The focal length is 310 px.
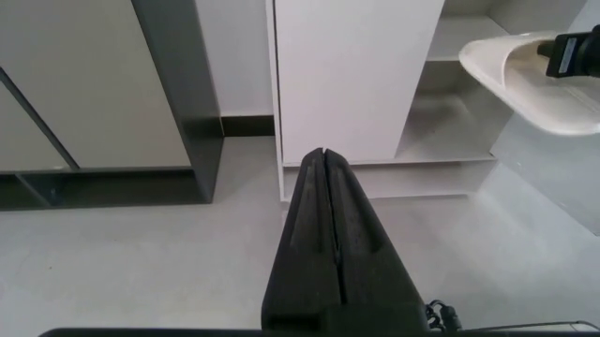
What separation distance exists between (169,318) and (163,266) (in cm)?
12.6

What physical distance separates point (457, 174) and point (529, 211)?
212 mm

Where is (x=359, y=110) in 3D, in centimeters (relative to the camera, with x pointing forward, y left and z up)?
(63.4, -12.4, 12.8)

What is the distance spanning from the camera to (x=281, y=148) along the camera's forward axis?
699mm

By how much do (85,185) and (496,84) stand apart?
0.966 metres

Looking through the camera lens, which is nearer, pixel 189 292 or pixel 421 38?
pixel 421 38

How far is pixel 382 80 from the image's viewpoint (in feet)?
1.926

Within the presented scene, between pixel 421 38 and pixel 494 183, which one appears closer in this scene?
pixel 421 38

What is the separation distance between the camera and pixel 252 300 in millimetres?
674

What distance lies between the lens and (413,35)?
529 millimetres

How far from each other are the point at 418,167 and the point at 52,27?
2.803ft

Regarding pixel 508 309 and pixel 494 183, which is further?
pixel 494 183

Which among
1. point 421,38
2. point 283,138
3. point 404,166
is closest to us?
point 421,38

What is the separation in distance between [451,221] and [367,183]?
0.780 ft

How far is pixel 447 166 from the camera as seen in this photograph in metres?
0.869

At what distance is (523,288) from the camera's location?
2.279 ft

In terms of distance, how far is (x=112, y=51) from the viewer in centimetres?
51.6

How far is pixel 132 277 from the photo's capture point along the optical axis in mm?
706

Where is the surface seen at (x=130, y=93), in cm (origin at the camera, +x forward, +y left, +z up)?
(57.7, 31.8, 15.0)

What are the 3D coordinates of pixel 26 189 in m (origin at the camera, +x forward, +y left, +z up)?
(0.810, 0.723, -0.045)

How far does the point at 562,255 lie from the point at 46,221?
1.316 metres

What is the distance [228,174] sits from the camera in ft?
3.007

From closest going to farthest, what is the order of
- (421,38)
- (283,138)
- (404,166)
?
(421,38) → (283,138) → (404,166)
